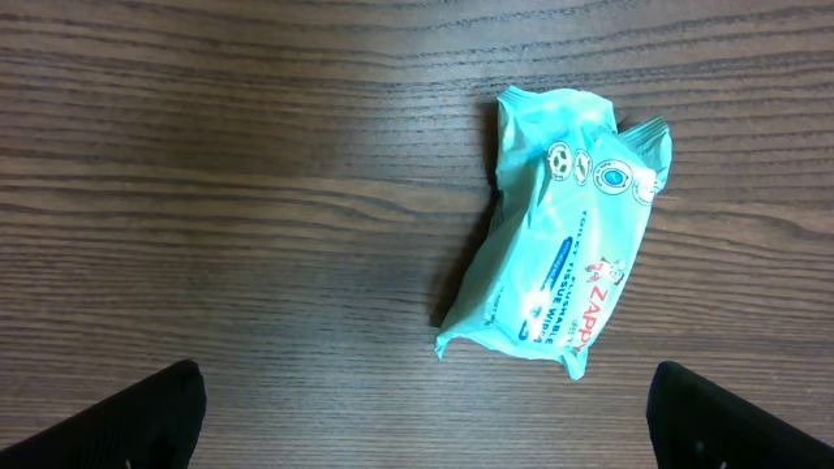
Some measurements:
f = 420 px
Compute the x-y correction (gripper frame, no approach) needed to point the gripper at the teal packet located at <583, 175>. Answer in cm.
6.3 cm to the right, 2.2 cm up
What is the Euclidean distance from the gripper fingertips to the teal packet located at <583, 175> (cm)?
10.6 cm
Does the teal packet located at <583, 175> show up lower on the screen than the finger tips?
no
